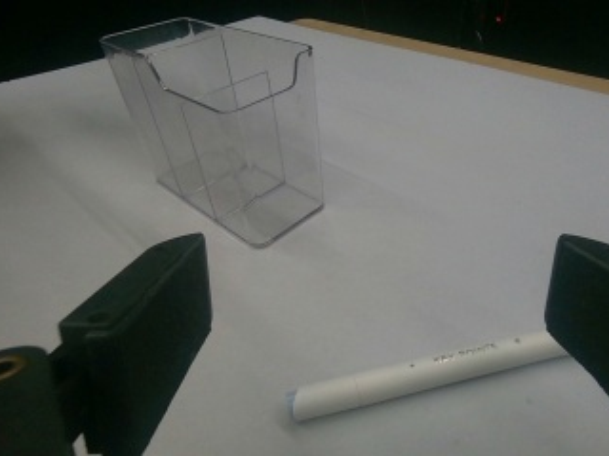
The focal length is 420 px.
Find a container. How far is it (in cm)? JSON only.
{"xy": [238, 94], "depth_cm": 23.9}
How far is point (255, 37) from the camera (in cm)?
23.7
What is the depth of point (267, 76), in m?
0.244
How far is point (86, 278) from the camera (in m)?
0.231
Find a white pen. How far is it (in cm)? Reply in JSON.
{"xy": [358, 390], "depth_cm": 16.2}
